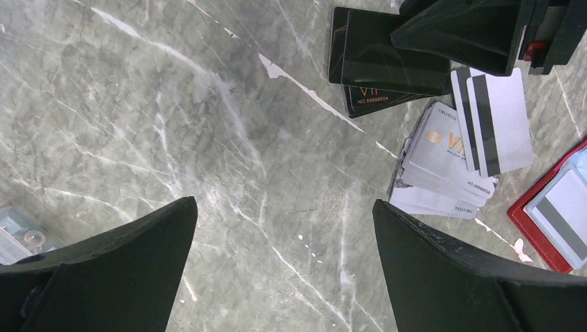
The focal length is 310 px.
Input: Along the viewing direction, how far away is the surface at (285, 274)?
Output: 266 millimetres
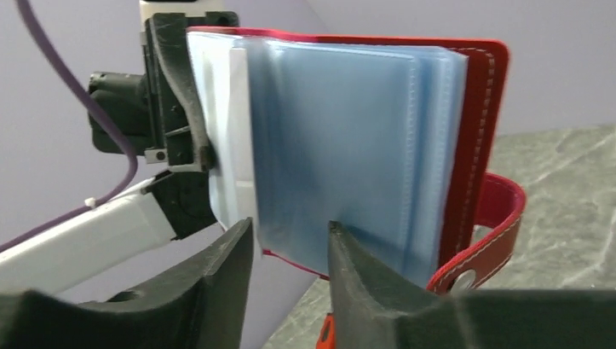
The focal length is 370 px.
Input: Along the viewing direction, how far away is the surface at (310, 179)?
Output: 138 millimetres
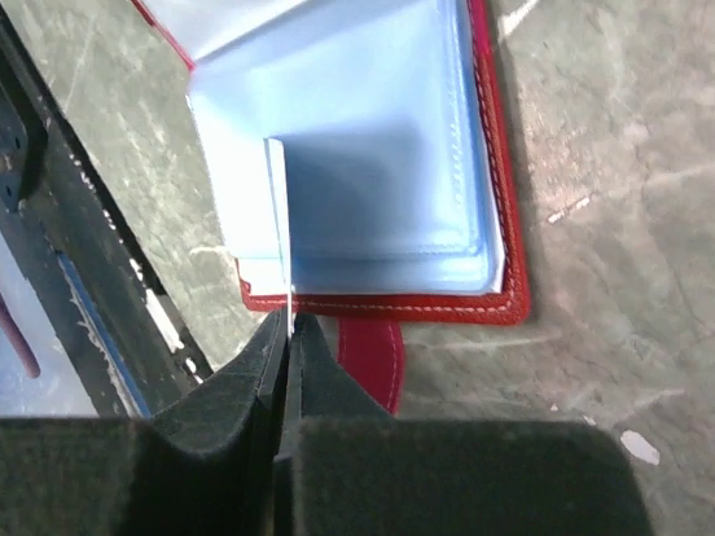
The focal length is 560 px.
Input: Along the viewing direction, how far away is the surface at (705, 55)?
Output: 98 millimetres
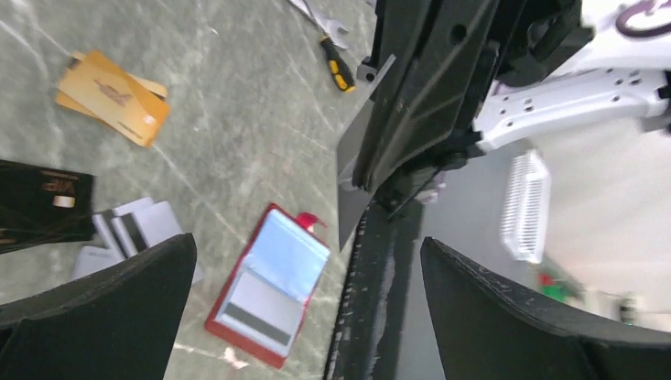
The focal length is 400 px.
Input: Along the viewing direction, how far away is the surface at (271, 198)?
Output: 472 millimetres
